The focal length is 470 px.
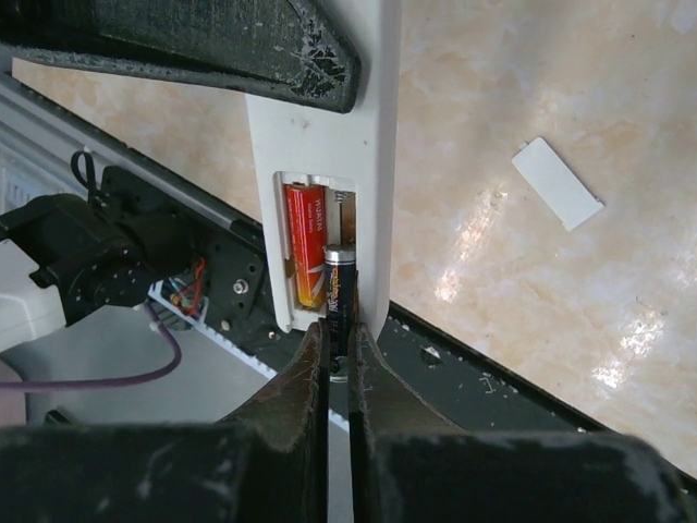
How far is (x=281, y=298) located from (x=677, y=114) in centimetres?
26.0

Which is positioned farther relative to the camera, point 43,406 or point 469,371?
point 43,406

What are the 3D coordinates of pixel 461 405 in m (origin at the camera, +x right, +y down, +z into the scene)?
(0.091, 0.116, 0.378)

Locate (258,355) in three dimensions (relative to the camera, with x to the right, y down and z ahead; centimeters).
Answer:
(-8.5, 9.0, 45.0)

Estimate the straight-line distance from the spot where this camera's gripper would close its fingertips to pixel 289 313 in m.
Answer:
0.018

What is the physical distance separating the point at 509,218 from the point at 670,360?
14.0 centimetres

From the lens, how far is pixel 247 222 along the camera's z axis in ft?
1.415

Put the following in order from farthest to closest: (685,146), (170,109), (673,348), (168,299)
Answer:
(168,299), (170,109), (673,348), (685,146)

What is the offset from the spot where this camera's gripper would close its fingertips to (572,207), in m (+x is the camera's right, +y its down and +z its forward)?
(0.147, -0.056, 0.154)

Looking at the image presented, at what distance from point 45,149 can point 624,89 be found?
538mm

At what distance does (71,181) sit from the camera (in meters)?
0.498

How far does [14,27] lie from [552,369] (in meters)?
0.351

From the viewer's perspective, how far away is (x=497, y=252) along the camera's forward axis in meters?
0.334

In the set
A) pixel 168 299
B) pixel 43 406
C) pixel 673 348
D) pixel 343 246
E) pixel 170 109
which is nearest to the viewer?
pixel 343 246

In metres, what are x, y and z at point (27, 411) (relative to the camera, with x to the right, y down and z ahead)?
(-0.458, 0.214, 0.670)

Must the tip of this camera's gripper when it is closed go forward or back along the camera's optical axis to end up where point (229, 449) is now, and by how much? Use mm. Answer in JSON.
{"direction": "back", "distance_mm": 116}

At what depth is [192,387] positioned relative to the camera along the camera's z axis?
19.97 inches

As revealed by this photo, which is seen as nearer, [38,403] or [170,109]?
[170,109]

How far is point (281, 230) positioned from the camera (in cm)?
13.5

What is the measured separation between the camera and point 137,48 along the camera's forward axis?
0.102m

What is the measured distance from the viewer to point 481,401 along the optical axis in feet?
1.213

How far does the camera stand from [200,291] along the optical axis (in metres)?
0.452

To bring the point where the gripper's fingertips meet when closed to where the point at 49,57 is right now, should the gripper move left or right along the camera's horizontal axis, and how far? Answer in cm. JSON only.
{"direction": "left", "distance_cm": 6.1}

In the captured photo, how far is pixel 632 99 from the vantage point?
0.274 metres

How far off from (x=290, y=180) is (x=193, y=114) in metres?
0.328

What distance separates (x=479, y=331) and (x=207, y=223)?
0.835 feet

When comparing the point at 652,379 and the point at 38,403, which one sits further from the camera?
the point at 38,403
